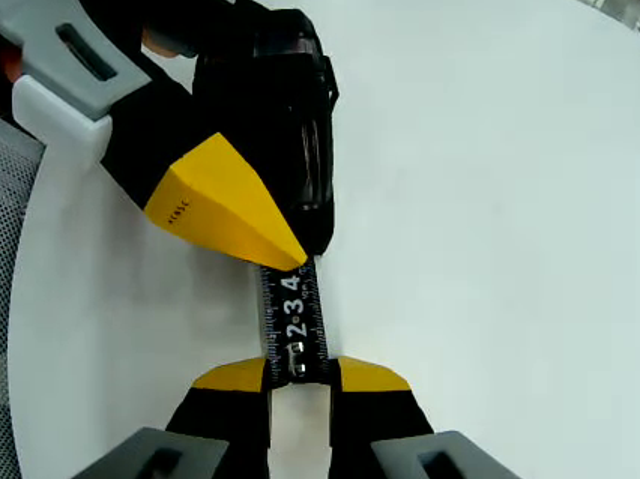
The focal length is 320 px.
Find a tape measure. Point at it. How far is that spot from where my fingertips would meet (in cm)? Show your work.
Where the fingertips would meet: pixel (312, 346), depth ≈ 12.5 cm
Tape measure: pixel (296, 352), depth ≈ 10.6 cm
Ahead = object depth − fingertip depth = 10.6 − 12.5 = -1.9 cm
Right of the fingertips ≈ -0.6 cm
Down from the fingertips ≈ -0.7 cm
Distance = √(ahead² + right² + down²) = √((-1.9)² + (-0.6)² + (-0.7)²) = 2.1 cm
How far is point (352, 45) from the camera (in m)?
0.206
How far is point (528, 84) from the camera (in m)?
0.187
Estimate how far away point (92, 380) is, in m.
0.120
